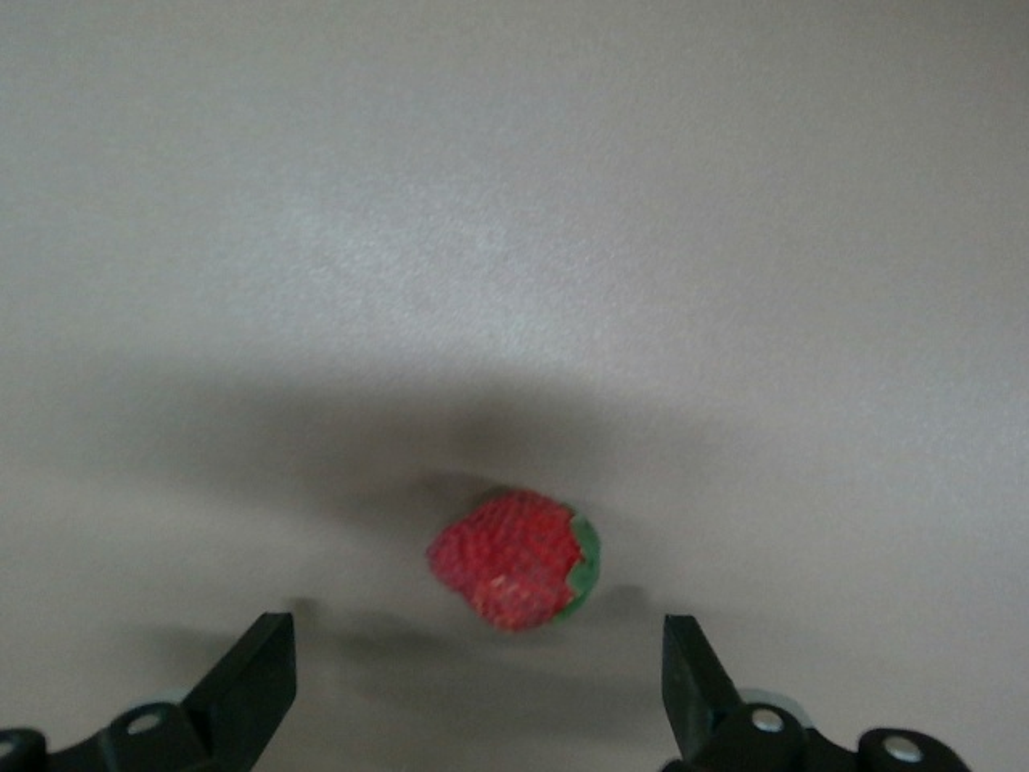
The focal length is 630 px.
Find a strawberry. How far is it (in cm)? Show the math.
Location: (515, 562)
Opposite edges: (471, 513), (577, 606)
Apparent size = sqrt((577 - 471)^2 + (606 - 513)^2) = 141 px
True size: about 3.2 cm
Distance from the camera = focal length * true size / apparent size = 630 * 3.2 / 141 = 14.3 cm
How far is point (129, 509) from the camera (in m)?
0.144
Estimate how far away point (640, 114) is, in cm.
15.0
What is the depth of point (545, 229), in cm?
15.0
